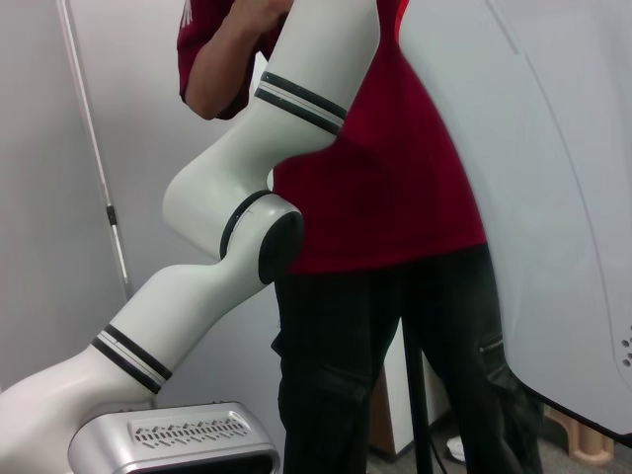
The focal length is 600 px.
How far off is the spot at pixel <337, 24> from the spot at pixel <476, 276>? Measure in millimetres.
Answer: 521
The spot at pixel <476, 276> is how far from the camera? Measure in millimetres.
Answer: 846
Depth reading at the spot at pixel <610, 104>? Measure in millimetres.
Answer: 254
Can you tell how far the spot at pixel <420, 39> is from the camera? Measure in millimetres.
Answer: 332
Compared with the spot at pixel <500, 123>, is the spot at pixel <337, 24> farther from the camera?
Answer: yes
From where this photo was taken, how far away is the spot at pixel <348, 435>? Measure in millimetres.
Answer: 906
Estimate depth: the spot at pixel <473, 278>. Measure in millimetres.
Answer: 849
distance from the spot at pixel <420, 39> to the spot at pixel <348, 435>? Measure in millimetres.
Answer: 703
